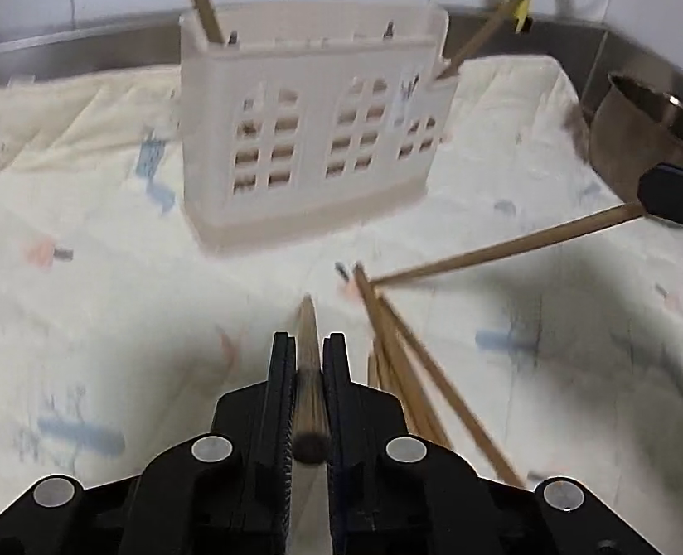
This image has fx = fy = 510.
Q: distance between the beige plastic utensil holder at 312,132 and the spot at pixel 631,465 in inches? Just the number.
11.2
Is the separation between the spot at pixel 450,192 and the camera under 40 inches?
yes
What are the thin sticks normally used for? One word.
Eating
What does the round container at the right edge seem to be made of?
Shiny metal
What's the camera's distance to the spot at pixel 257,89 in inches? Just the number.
9.9
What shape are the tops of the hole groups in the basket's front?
The tops of the hole groups are rounded like arches.
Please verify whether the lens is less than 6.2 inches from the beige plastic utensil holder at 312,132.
no
